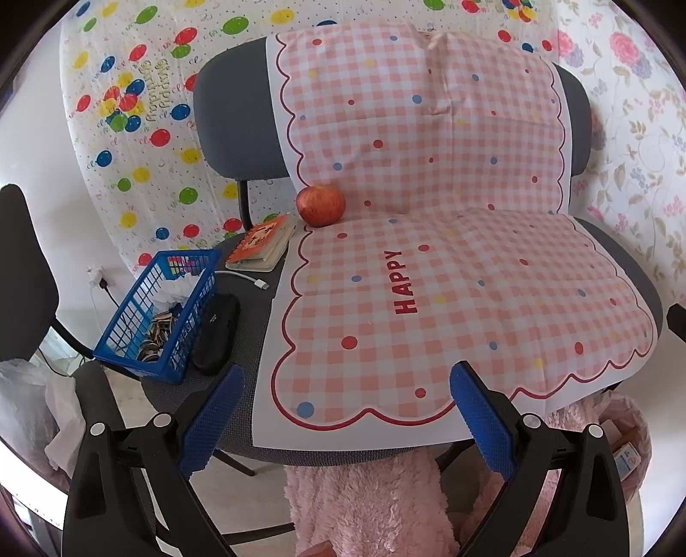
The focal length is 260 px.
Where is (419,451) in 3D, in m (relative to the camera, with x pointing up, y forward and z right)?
(-0.175, 0.244, 0.081)

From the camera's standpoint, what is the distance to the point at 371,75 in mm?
302

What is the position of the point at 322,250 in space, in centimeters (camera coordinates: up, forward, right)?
(5.8, 37.1, -3.3)

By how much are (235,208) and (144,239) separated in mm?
286

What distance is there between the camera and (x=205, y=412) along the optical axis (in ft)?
0.237

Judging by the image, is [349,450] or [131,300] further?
[131,300]

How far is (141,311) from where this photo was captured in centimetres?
24.7

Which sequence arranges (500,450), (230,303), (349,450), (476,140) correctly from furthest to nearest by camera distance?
(476,140) > (230,303) > (349,450) > (500,450)

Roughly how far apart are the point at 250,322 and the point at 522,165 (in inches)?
21.38

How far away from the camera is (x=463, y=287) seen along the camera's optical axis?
274 millimetres

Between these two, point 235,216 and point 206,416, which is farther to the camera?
point 235,216

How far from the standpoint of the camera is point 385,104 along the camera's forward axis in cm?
32.6

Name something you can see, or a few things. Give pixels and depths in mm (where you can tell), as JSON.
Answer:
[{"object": "blue basket", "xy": [129, 326], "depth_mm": 225}, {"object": "black case", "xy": [215, 332], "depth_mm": 248}, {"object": "small book", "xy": [262, 242], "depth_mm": 350}, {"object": "apple", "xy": [320, 205], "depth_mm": 397}, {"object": "crumpled white tissue", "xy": [172, 294], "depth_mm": 268}, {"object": "white cable", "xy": [256, 282]}]

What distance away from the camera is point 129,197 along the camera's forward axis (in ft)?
1.516

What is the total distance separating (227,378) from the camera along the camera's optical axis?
3.59 inches

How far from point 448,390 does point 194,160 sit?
62.4 centimetres

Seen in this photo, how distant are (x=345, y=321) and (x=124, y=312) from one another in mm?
254

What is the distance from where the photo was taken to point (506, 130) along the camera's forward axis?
34.4 cm
